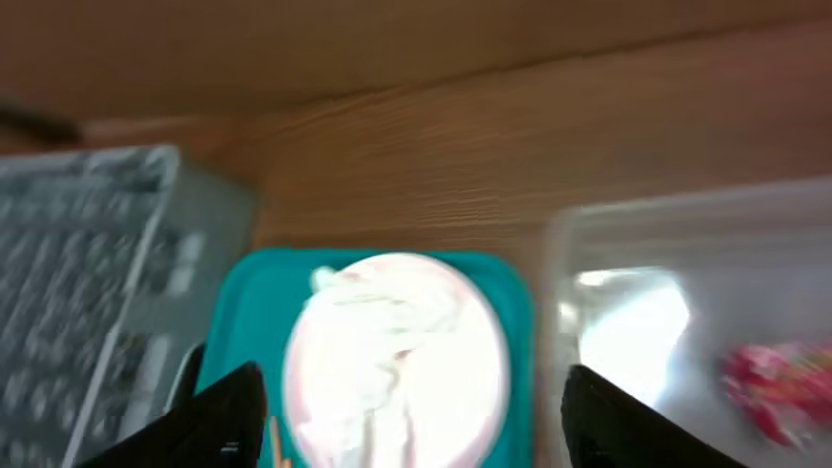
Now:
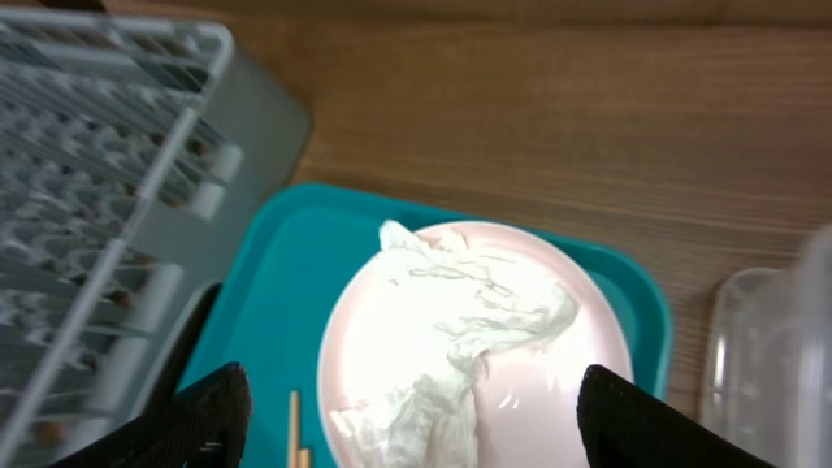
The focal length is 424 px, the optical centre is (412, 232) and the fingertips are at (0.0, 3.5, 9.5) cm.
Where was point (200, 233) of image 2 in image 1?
[181, 305]
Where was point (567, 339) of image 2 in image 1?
[456, 330]
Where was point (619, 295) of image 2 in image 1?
[497, 290]
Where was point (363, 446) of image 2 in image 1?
[325, 446]
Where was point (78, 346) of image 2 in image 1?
[100, 417]
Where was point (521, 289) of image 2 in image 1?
[420, 299]
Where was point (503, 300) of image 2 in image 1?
[409, 311]
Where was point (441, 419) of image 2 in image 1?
[374, 413]
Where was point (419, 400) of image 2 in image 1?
[359, 402]
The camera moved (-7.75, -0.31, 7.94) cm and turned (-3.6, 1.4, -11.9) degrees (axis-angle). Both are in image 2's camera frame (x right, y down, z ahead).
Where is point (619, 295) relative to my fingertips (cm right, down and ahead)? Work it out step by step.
In image 1: (497, 290)
Lens distortion: small
With the camera's turn undone = (497, 290) rotated by (3.6, -1.4, 11.9) degrees = (475, 278)
Shift in x = 475 − 619 = -144 px
Pixels from centre = 475 − 412 = 63 px
Depth = (focal length × move right − pixels from centre × move ahead) ÷ shift = (424 × (-7.75) − 63 × 7.94) ÷ (-144) = (-3286 − 500.22) ÷ (-144) = -3786.22 ÷ (-144) = 26.3 cm
Right of the camera ≈ 13.0 cm
Down from the camera ≈ 4.0 cm
From the fingertips = (right, down, depth) − fingertips = (13.0, 4.0, 26.3) − (0.0, 3.5, 9.5) = (13.0, 0.5, 16.8) cm
Between the fingers? no
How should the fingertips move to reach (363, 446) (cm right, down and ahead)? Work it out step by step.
In image 1: (325, 446)
Lens distortion: small
With the camera's turn undone = (325, 446) rotated by (3.6, -1.4, 11.9) degrees = (278, 392)
Shift in x = 278 − 363 = -85 px
Pixels from centre = 278 − 412 = -134 px
Depth = (focal length × move right − pixels from centre × move ahead) ÷ shift = (424 × (-7.75) − (-134) × 7.94) ÷ (-85) = (-3286 − (-1063.96)) ÷ (-85) = -2222.04 ÷ (-85) = 26.1 cm
Right of the camera ≈ -3.1 cm
Down from the camera ≈ 13.3 cm
From the fingertips = (right, down, depth) − fingertips = (-3.1, 13.3, 26.1) − (0.0, 3.5, 9.5) = (-3.1, 9.8, 16.6) cm
Between the fingers? no
